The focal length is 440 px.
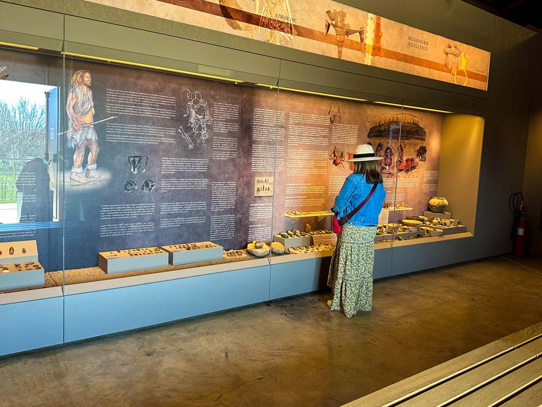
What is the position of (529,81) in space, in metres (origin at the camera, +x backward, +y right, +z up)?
(-9.28, 5.59, 2.63)

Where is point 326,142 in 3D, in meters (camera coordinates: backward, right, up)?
(-6.40, 0.82, 0.90)

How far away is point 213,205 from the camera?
18.5 feet

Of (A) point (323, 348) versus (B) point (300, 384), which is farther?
(A) point (323, 348)

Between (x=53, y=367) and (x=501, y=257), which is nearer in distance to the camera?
(x=53, y=367)

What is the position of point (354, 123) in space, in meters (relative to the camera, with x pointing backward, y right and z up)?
(-6.55, 1.26, 1.21)

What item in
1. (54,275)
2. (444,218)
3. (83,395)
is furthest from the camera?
(444,218)

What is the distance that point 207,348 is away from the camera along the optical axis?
14.5ft

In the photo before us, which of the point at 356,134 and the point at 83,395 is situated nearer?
the point at 83,395

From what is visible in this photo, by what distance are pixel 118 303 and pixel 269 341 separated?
162 cm

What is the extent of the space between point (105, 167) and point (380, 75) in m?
4.28

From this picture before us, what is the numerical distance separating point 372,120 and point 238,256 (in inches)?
118

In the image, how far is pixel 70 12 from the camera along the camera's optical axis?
401 centimetres

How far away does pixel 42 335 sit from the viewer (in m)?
4.15

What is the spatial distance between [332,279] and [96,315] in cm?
302

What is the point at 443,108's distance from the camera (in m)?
7.69

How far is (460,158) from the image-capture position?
8.56 metres

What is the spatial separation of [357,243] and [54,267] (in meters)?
3.34

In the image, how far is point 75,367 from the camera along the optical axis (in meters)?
3.95

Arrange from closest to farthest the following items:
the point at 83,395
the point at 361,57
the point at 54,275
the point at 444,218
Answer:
the point at 83,395 → the point at 54,275 → the point at 361,57 → the point at 444,218

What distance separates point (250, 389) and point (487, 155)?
7100mm

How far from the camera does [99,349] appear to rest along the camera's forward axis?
4318mm

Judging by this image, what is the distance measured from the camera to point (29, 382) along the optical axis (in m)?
3.67
